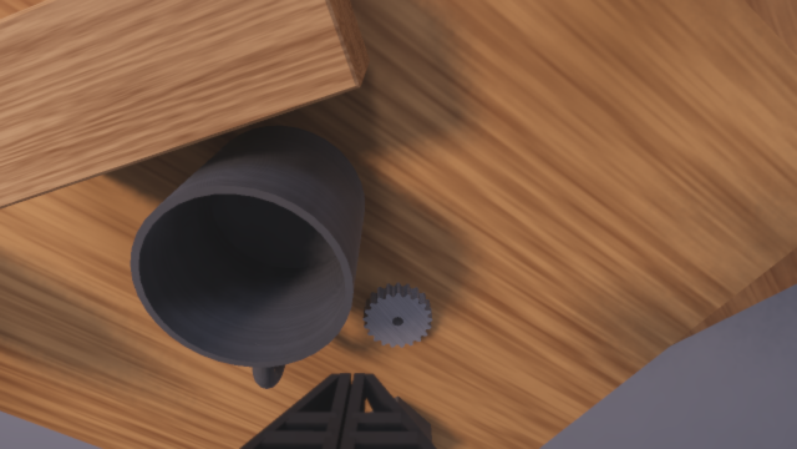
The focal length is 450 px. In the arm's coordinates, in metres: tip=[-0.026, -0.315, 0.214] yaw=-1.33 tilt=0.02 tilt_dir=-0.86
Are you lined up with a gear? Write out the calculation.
Gear: at (397, 314)
Where the gripper would land: (378, 142)
Error right in the picture ≈ 0.007 m
Error up in the picture ≈ -0.100 m
Picture right, in the arm's axes = (cos(yaw), sin(yaw)) = (cos(-1.33), sin(-1.33)) = (0.238, -0.971)
Picture up, in the arm's axes = (-sin(yaw), cos(yaw)) = (0.971, 0.238)
Move = error right × picture right + error up × picture up = 0.007 × (0.238, -0.971) + (-0.100) × (0.971, 0.238) = (-0.095, -0.031) m
New position = tip + move = (-0.026, -0.315) + (-0.095, -0.031) = (-0.121, -0.346) m
Distance to move = √((-0.095)² + (-0.031)²) = 0.100 m
Lined up (within 0.02 m)? 0.100 ≥ 0.02, so no
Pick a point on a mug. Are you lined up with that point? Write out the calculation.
Mug: at (255, 252)
Where the gripper would land: (378, 142)
Error right in the picture ≈ -0.069 m
Error up in the picture ≈ -0.060 m
Picture right, in the arm's axes = (cos(yaw), sin(yaw)) = (cos(-1.33), sin(-1.33)) = (0.238, -0.971)
Picture up, in the arm's axes = (-sin(yaw), cos(yaw)) = (0.971, 0.238)
Move = error right × picture right + error up × picture up = -0.069 × (0.238, -0.971) + (-0.060) × (0.971, 0.238) = (-0.075, 0.053) m
New position = tip + move = (-0.026, -0.315) + (-0.075, 0.053) = (-0.101, -0.262) m
Distance to move = √((-0.075)² + 0.053²) = 0.092 m
Lined up (within 0.02 m)? 0.092 ≥ 0.02, so no
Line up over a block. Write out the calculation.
Block: at (157, 79)
Where the gripper would land: (378, 142)
Error right in the picture ≈ -0.068 m
Error up in the picture ≈ 0.041 m
Picture right, in the arm's axes = (cos(yaw), sin(yaw)) = (cos(-1.33), sin(-1.33)) = (0.238, -0.971)
Picture up, in the arm's axes = (-sin(yaw), cos(yaw)) = (0.971, 0.238)
Move = error right × picture right + error up × picture up = -0.068 × (0.238, -0.971) + 0.041 × (0.971, 0.238) = (0.024, 0.076) m
New position = tip + move = (-0.026, -0.315) + (0.024, 0.076) = (-0.002, -0.239) m
Distance to move = √(0.024² + 0.076²) = 0.080 m
Lined up before moving (within 0.02 m)? 0.080 ≥ 0.02, so no
